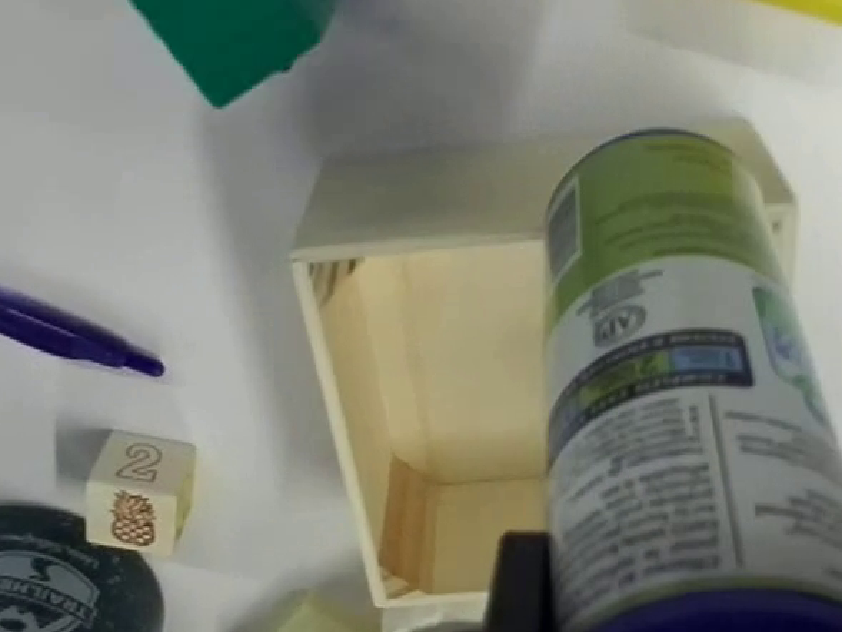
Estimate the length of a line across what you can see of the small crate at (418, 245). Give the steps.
True span ≈ 14.4 cm
Edge pixels: (382, 606), (455, 152)
Span in pixels = √((455 - 382)² + (606 - 152)²) = 460 px
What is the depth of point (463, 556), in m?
0.35
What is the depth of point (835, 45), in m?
0.29
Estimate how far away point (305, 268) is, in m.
0.27
